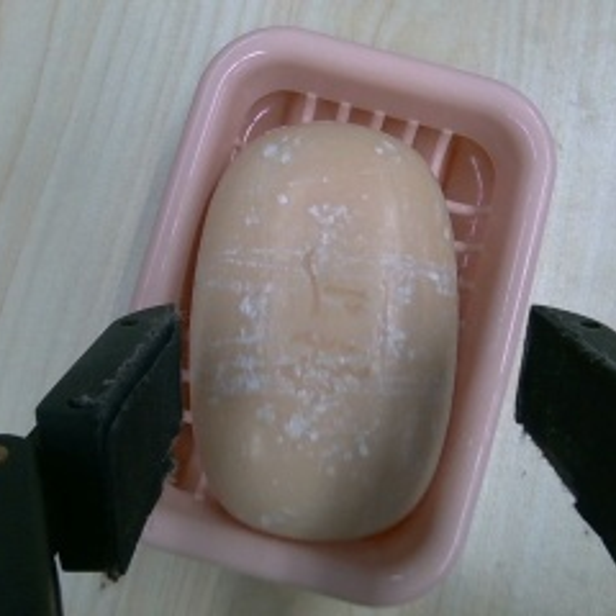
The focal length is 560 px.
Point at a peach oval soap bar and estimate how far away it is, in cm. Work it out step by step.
Location: (324, 319)
Endpoints: (323, 124), (323, 537)
Apparent span = 537 − 124 = 413 px
True span ≈ 8.8 cm
Depth = focal length × true span ÷ apparent span = 560 × 8.8 ÷ 413 = 11.9 cm
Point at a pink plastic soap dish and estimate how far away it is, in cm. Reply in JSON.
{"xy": [288, 75], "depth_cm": 13.6}
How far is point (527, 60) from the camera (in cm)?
16.0
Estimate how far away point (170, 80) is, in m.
0.160
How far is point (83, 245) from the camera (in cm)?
15.7
